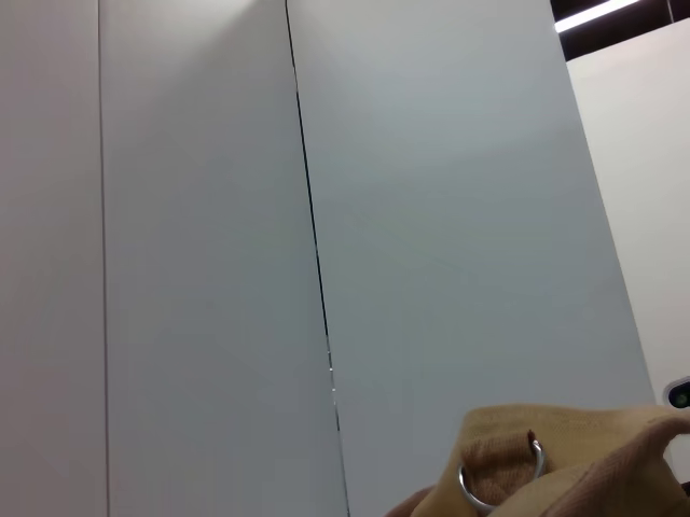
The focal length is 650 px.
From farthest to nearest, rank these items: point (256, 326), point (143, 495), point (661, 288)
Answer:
point (661, 288), point (256, 326), point (143, 495)

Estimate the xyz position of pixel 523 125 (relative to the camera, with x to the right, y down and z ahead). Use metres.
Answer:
(0.250, -0.184, 0.888)

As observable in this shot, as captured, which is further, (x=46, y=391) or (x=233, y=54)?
(x=233, y=54)

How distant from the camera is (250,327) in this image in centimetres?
80.0

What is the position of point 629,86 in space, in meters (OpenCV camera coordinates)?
(1.001, -0.604, 2.281)

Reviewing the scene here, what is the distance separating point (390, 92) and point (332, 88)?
105mm

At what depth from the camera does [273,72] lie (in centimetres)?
102.1

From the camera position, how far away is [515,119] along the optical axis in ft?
2.934

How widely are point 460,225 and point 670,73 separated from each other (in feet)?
5.637

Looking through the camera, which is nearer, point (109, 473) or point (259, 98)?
point (109, 473)

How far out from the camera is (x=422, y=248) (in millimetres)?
928

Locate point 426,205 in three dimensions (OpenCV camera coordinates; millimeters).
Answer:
(126, -81, 935)

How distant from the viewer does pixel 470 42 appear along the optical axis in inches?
37.09

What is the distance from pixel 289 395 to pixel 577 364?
0.360 metres

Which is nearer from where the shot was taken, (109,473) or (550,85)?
(109,473)

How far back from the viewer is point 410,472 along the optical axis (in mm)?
880

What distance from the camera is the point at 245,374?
0.769 meters

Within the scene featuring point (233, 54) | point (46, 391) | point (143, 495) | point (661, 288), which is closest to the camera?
point (46, 391)

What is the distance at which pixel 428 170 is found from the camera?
941mm

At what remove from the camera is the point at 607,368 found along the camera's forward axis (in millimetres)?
792

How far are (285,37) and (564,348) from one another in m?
0.661

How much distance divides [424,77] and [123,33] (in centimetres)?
43.9

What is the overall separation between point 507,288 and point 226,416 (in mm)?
394
